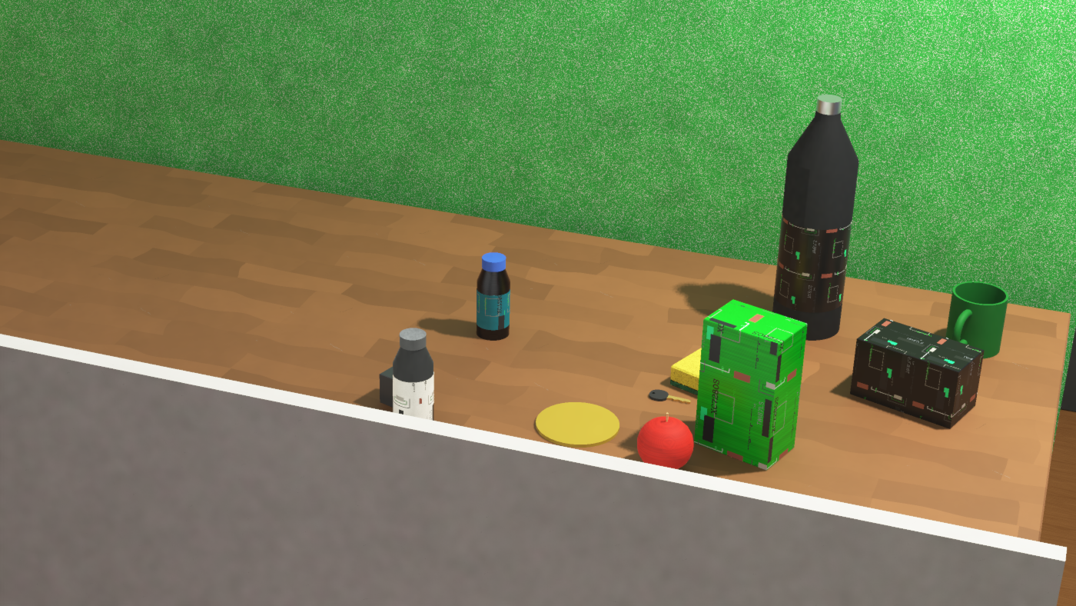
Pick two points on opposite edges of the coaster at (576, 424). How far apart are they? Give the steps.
Actual size ≈ 9.6 cm
Opposite edges: (536, 424), (619, 424)
Apparent size = 619 - 536 = 83 px
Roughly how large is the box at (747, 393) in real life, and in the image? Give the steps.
Actual size ≈ 17.3 cm
Opposite edges: (740, 460), (757, 307)
Apparent size = sqrt((757 - 740)^2 + (460 - 307)^2) = 154 px
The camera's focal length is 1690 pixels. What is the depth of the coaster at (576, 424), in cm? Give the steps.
Depth = focal length * actual size / apparent size = 1690 * 9.6 / 83 = 195.5 cm
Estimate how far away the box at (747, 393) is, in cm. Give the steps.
Depth = focal length * actual size / apparent size = 1690 * 17.3 / 154 = 189.9 cm
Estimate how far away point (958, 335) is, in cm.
208.9
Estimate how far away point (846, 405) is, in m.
2.015
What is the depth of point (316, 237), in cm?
241.3
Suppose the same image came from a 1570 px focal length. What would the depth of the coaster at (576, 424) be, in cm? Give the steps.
Depth = focal length * actual size / apparent size = 1570 * 9.6 / 83 = 181.6 cm
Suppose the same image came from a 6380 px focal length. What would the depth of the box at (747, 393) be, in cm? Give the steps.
Depth = focal length * actual size / apparent size = 6380 * 17.3 / 154 = 716.7 cm
